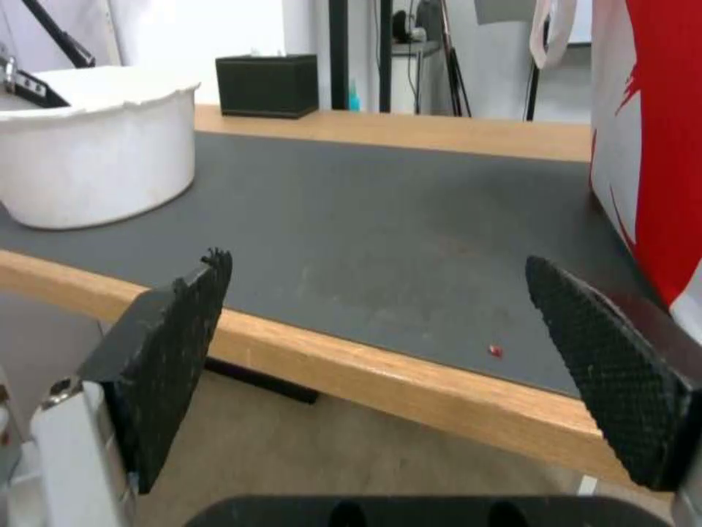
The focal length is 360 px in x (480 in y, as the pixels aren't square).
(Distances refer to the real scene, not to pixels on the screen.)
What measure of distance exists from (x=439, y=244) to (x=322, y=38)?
0.89 m

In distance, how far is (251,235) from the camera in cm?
36.7

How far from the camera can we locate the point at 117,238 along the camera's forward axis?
372mm

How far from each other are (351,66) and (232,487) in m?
1.12

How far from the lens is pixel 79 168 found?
0.37 m

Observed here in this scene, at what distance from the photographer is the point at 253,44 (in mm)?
910

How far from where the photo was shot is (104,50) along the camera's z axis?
102.2 cm

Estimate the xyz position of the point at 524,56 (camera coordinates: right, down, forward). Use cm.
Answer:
(128.4, -114.7, 266.2)

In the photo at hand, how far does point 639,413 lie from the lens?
7.9 centimetres

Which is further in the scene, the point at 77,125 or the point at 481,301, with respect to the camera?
the point at 77,125

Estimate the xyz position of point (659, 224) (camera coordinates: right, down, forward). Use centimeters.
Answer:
(19.3, -1.7, 22.3)

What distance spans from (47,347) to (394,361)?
48.32 inches

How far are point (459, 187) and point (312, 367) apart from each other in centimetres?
28.4

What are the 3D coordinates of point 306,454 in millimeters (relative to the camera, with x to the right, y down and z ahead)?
(-146, 452, 1110)

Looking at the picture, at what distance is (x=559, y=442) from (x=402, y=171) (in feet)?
1.12

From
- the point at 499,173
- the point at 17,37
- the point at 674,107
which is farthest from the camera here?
the point at 17,37

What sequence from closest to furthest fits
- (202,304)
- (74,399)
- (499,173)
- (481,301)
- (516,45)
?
(74,399) < (202,304) < (481,301) < (499,173) < (516,45)

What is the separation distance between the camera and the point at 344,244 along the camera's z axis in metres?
0.35

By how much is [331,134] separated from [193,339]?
0.61m

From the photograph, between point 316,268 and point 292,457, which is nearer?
point 316,268

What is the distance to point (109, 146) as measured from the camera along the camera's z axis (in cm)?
37.7

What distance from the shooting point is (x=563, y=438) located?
8.06 inches

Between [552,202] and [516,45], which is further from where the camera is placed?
[516,45]
